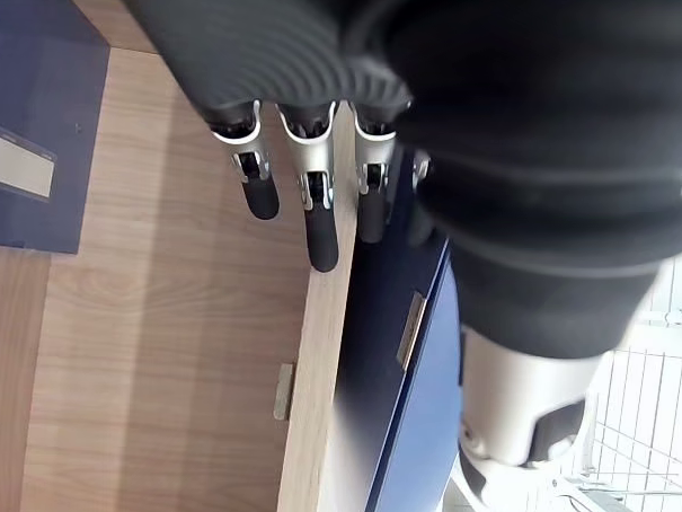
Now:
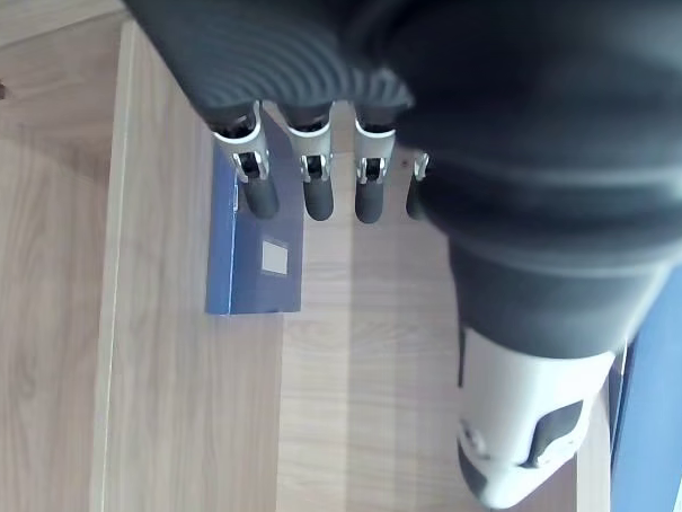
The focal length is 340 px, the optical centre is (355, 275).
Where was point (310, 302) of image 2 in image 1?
[92, 244]
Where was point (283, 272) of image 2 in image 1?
[41, 193]
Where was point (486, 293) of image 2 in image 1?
on the gripper
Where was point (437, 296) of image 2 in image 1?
[262, 255]
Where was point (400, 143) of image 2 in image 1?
on the gripper
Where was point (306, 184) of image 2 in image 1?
moved
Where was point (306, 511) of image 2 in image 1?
[63, 506]
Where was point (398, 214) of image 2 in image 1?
hidden
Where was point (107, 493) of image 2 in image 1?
out of view
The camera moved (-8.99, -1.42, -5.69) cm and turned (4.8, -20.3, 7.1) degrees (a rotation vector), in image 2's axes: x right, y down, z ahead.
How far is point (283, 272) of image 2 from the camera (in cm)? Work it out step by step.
Match in image 1: (41, 193)
Lens distortion: small
Corrected for the turn = (41, 193) rotated by (-4.8, 20.3, -7.1) degrees = (212, 261)
Disparity in x = 212 − 283 = -71 px
Pixels from centre = 212 − 355 = -143 px
Depth = (focal length × move right − pixels from centre × move ahead) / disparity = (340 × (-8.99) − (-143) × (-5.69)) / (-71) = (-3056.6 − 813.67) / (-71) = -3870.27 / (-71) = 54.5 cm
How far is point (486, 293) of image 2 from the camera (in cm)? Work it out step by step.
Match in image 1: it moves with the camera, so can't triangulate
Estimated depth ≈ 5.3 cm
